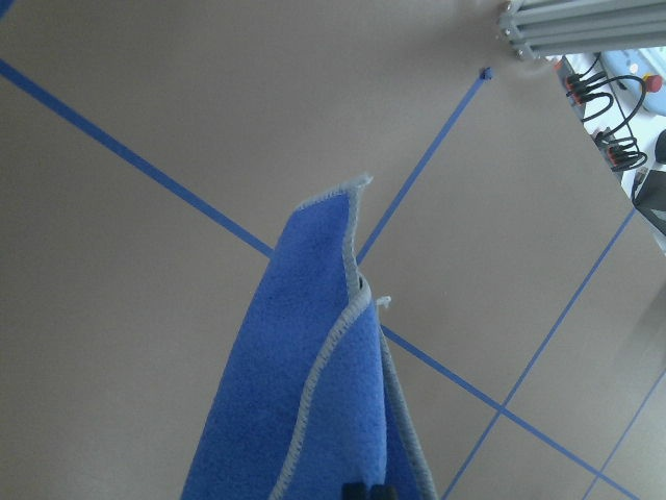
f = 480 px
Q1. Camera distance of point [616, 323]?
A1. 87.6 centimetres

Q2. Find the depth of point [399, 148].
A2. 56.3 centimetres

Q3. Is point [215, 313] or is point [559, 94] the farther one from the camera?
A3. point [559, 94]

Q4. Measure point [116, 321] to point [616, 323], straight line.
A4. 83.3 centimetres

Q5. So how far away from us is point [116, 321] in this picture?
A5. 46.5 centimetres

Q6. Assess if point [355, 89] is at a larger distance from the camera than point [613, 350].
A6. no

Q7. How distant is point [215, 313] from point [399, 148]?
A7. 27.7 centimetres

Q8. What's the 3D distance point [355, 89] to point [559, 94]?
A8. 31.9 centimetres

